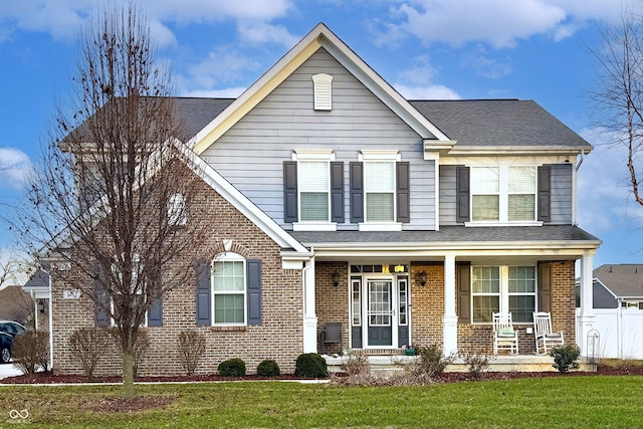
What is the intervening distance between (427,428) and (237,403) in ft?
12.6

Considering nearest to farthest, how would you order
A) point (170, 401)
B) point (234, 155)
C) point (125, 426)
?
point (125, 426) → point (170, 401) → point (234, 155)

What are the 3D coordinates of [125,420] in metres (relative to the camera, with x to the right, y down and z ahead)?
(-3.15, 3.30, 12.35)

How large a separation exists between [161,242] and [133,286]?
3.17 feet

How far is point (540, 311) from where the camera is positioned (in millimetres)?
22000

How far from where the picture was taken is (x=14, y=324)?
1150 inches

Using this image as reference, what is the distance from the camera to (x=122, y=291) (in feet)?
44.0

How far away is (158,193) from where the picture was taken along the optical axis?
1361 centimetres

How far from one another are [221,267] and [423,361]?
541 centimetres

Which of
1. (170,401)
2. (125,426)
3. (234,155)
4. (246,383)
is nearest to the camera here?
(125,426)

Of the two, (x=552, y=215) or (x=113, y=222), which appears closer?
(x=113, y=222)

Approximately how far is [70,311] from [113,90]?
7.18 metres

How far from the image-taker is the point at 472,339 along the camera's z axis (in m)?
21.8

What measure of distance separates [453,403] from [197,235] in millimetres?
6139

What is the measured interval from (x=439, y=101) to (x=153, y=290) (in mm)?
14670

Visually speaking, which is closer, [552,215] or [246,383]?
[246,383]

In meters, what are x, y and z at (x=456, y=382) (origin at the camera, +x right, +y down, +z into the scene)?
(2.90, 3.61, 16.56)

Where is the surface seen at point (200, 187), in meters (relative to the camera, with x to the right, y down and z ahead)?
(-2.89, -0.65, 18.38)

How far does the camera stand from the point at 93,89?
1348 centimetres

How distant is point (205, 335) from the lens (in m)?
18.7

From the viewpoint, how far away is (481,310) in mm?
22094

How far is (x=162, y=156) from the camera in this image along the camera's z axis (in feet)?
45.6

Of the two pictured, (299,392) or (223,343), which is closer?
(299,392)
